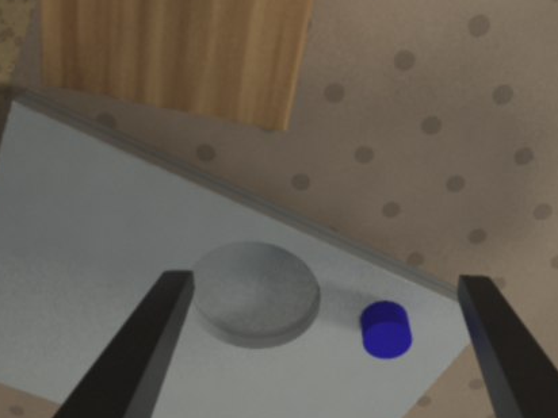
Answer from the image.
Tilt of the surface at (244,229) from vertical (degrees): 90 deg
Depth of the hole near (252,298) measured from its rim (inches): 0.3 inches
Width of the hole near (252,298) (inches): 1.5 inches
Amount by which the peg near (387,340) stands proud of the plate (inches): 0.3 inches
